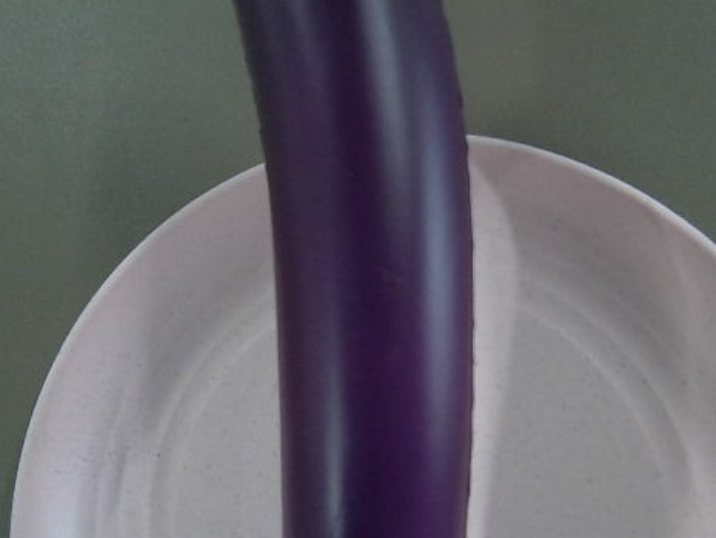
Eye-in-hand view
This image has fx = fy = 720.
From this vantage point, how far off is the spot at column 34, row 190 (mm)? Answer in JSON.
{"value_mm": 256}
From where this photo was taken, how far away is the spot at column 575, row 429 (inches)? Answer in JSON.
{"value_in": 8.3}
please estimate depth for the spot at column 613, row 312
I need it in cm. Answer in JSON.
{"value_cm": 21.2}
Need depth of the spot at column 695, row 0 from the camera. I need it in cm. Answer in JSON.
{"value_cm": 23.5}
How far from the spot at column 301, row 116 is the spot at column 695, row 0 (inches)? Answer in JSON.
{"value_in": 7.4}
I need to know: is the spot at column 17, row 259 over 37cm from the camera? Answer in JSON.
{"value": false}
